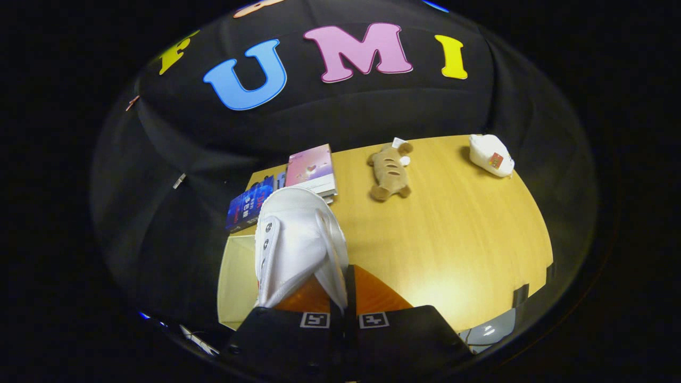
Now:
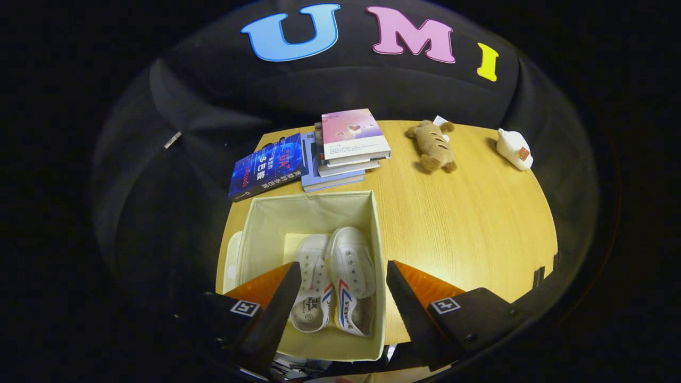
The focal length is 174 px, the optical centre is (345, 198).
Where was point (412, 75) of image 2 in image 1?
[370, 97]
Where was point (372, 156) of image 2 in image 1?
[321, 195]
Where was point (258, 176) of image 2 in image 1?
[244, 215]
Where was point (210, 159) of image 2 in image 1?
[214, 194]
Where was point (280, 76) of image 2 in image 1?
[252, 123]
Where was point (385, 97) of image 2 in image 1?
[349, 125]
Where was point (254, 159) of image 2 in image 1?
[242, 199]
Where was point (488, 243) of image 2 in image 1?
[443, 268]
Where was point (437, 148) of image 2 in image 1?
[387, 176]
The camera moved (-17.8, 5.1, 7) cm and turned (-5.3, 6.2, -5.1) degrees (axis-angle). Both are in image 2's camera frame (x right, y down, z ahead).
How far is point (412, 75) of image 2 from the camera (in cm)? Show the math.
Same point in image 1: (370, 97)
Lens distortion: too large to triangulate
Depth ≈ 46.2 cm
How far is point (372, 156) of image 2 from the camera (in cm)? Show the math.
Same point in image 1: (321, 195)
Lens distortion: too large to triangulate
Depth ≈ 39.5 cm
